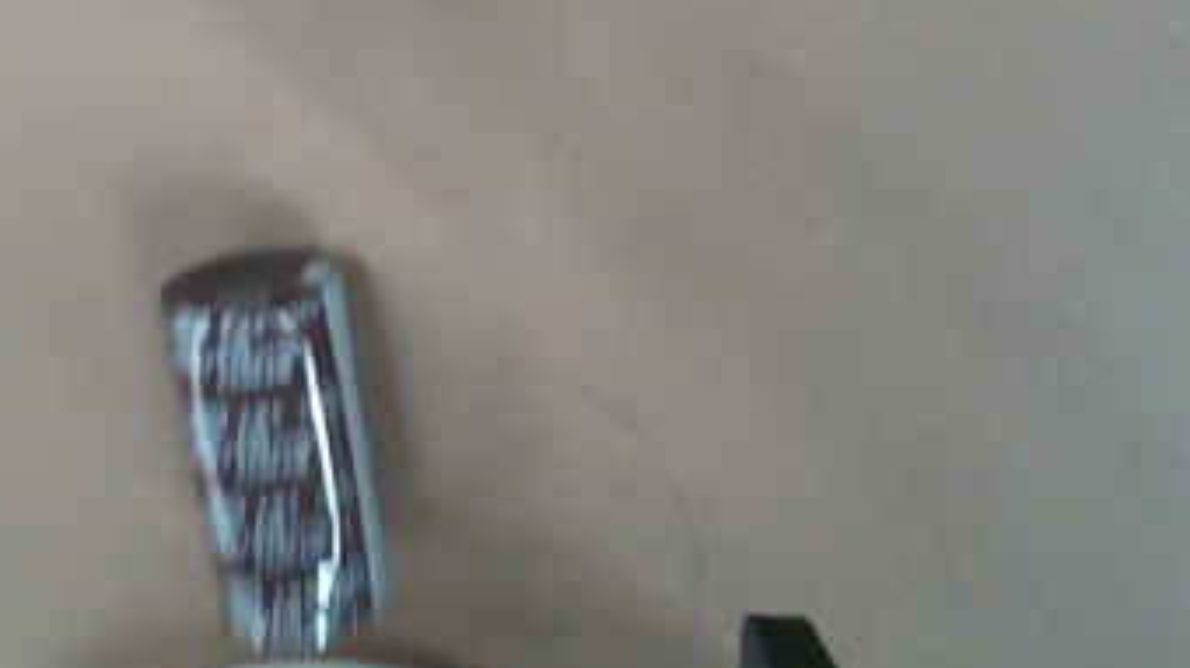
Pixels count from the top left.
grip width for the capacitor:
3cm.
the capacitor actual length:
7cm.
